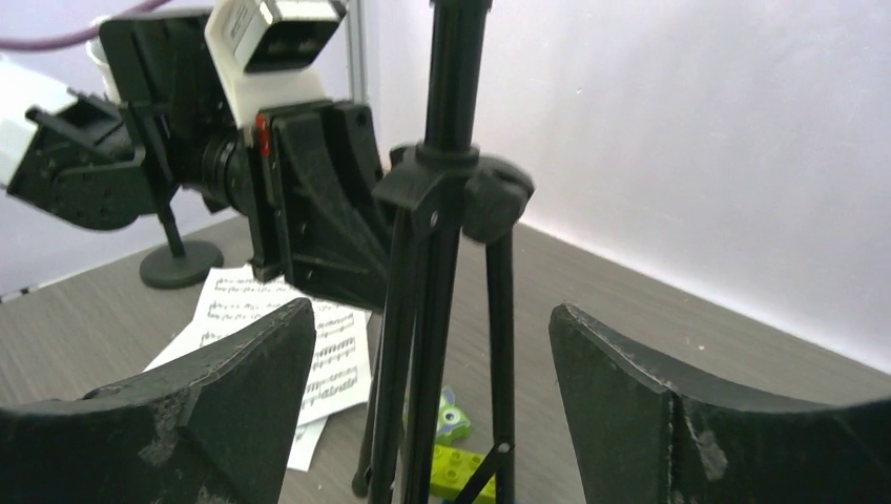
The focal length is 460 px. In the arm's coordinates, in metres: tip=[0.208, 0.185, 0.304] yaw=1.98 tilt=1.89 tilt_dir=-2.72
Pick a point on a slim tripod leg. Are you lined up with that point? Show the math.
Slim tripod leg: pixel (499, 251)
Spot straight below the gripper: below the picture
Offset right in the picture: about 0.029 m
Offset up in the picture: about 0.052 m
Picture right, in the arm's axes = (cos(yaw), sin(yaw)) = (cos(1.98), sin(1.98)) = (-0.398, 0.917)
Picture up, in the arm's axes = (-sin(yaw), cos(yaw)) = (-0.917, -0.398)
Move = offset right * picture right + offset up * picture up = 0.029 * (-0.398, 0.917) + 0.052 * (-0.917, -0.398) = (-0.059, 0.006) m
New position = tip + move = (0.208, 0.185) + (-0.059, 0.006) = (0.149, 0.191) m
Length of the move = sqrt((-0.059)^2 + 0.006^2) = 0.059 m
Lined up (within 0.02 m)? 0.059 >= 0.02, so no
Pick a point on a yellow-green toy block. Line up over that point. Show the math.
Yellow-green toy block: pixel (456, 462)
Spot straight below the gripper: below the picture
Offset right in the picture: about 0.024 m
Offset up in the picture: about 0.098 m
Picture right, in the arm's axes = (cos(yaw), sin(yaw)) = (cos(1.98), sin(1.98)) = (-0.398, 0.917)
Picture up, in the arm's axes = (-sin(yaw), cos(yaw)) = (-0.917, -0.398)
Move = offset right * picture right + offset up * picture up = 0.024 * (-0.398, 0.917) + 0.098 * (-0.917, -0.398) = (-0.099, -0.017) m
New position = tip + move = (0.208, 0.185) + (-0.099, -0.017) = (0.109, 0.168) m
Length of the move = sqrt((-0.099)^2 + (-0.017)^2) = 0.100 m
Lined up before moving (within 0.02 m)? 0.100 >= 0.02, so no
